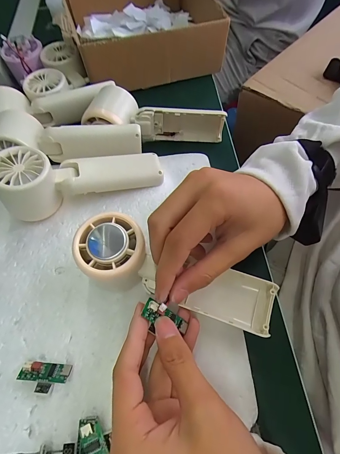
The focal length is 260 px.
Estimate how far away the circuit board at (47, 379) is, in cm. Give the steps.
Edge pixels: (17, 376), (66, 381)
Real span ≈ 3.9 cm
Apparent span = sqrt((66 - 17)^2 + (381 - 376)^2) = 49 px
Distance = focal length * real span / apparent span = 260 * 3.9 / 49 = 20.7 cm
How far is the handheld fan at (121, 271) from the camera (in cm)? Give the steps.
Edge pixels: (75, 232), (270, 322)
Real span ≈ 17.2 cm
Apparent span = sqrt((270 - 75)^2 + (322 - 232)^2) = 215 px
Distance = focal length * real span / apparent span = 260 * 17.2 / 215 = 20.8 cm
